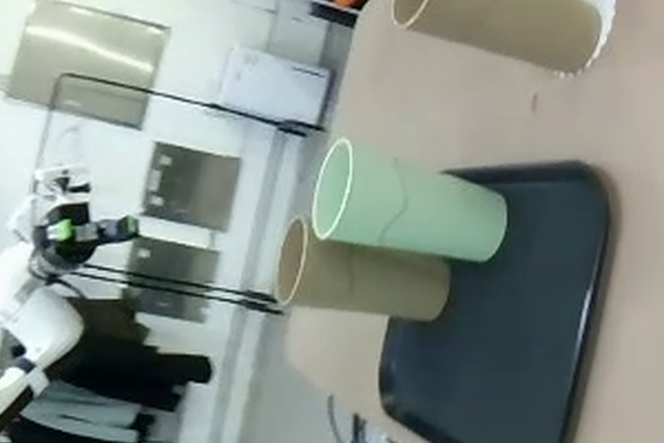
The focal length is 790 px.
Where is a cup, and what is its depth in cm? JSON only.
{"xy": [377, 200], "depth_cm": 64.3}
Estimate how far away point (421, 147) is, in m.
0.914
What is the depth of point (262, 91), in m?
4.322
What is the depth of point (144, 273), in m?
4.425
